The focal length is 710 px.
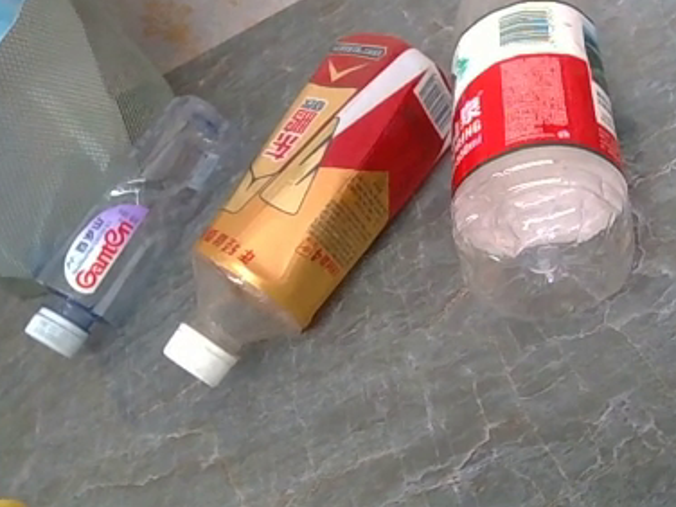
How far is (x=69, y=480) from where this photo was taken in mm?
386

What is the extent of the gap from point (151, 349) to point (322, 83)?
0.610 feet

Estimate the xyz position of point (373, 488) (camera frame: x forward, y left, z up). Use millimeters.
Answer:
(267, -14, -90)

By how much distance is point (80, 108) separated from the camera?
1.614 ft

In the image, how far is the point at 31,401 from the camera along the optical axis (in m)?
0.462

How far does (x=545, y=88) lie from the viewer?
0.849 ft

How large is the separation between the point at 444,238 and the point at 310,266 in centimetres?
6.4

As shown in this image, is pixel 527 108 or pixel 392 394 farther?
pixel 392 394

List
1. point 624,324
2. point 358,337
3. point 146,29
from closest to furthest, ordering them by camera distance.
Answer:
point 624,324 → point 358,337 → point 146,29

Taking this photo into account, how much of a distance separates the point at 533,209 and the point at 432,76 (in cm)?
12.6

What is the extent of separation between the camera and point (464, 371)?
0.274 meters

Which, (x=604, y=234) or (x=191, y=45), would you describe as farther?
(x=191, y=45)

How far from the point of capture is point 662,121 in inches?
11.38

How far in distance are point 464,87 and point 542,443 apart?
14.5 centimetres

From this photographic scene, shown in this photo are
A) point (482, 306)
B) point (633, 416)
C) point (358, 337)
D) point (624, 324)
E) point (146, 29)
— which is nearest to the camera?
point (633, 416)

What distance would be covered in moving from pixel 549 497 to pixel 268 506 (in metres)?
0.122

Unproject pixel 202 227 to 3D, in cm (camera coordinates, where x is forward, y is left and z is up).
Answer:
(46.6, 8.8, 1.7)

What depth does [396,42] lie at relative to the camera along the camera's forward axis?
0.332 metres

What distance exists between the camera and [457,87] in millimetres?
297

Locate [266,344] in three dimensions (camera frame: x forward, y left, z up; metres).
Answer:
(0.356, 0.035, -0.046)

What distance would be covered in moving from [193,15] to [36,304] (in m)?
0.288

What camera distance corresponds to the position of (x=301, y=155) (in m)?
0.318

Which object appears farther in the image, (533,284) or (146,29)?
(146,29)
